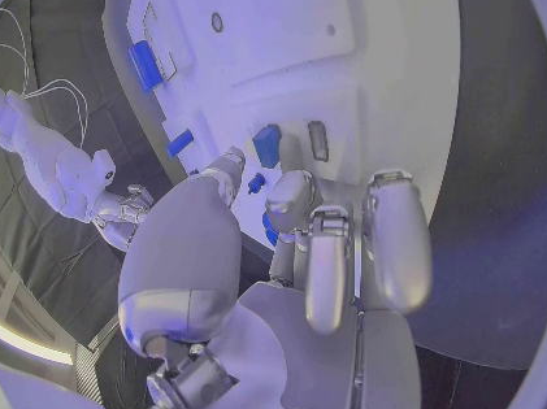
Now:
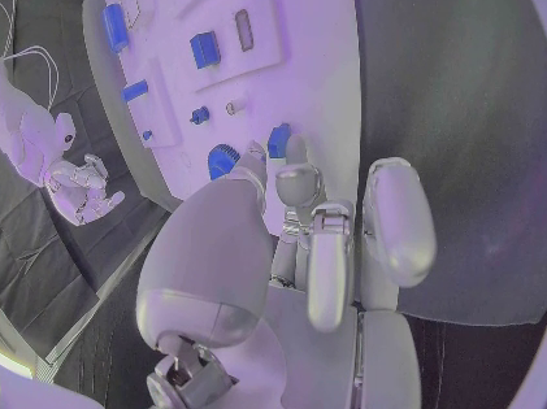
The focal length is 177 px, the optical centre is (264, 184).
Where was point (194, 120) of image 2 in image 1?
[251, 191]
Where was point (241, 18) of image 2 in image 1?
[315, 128]
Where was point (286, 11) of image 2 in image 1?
[370, 135]
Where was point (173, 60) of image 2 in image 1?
[223, 123]
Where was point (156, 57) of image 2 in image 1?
[200, 111]
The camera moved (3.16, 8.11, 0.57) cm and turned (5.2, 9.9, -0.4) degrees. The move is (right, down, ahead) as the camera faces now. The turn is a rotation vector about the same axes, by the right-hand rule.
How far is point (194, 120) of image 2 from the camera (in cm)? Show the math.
Same point in image 1: (251, 191)
Lens distortion: too large to triangulate
Depth by eye ≈ 18.3 cm
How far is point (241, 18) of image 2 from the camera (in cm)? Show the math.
Same point in image 1: (315, 128)
Lens distortion: too large to triangulate
Depth by eye ≈ 11.0 cm
